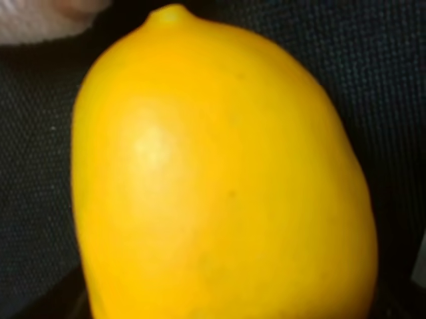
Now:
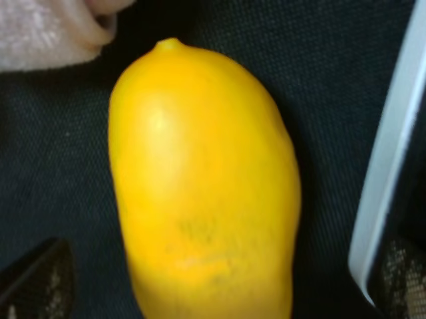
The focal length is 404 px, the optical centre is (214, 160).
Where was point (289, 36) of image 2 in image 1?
[348, 11]
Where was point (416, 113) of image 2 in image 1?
out of view
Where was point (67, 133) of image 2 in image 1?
[53, 127]
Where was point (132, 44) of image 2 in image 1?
[138, 15]
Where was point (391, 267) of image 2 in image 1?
out of view
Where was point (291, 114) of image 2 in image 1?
[341, 115]
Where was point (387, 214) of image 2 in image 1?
out of view
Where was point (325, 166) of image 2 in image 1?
[379, 183]
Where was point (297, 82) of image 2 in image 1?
[353, 72]
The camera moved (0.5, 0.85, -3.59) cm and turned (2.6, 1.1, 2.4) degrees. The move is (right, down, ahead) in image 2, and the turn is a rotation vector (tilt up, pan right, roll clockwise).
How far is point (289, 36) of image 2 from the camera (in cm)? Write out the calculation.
Same point in image 1: (348, 11)
Lens distortion: small
With the camera's turn undone = (348, 11) rotated by (-2.6, -1.1, -2.4) degrees = (332, 27)
Parallax in x = 332 - 289 = 43 px
Pixels from centre = 332 - 214 = 118 px
Depth = (focal length · move right - pixels from centre · move ahead) / parallax = (404 · 0.5 - 118 · (-3.59)) / 43 = (202 - (-423.62)) / 43 = 625.62 / 43 = 14.5 cm
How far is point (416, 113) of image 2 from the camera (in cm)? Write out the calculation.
Same point in image 1: out of view, so can't triangulate
Estimated depth ≈ 13.2 cm
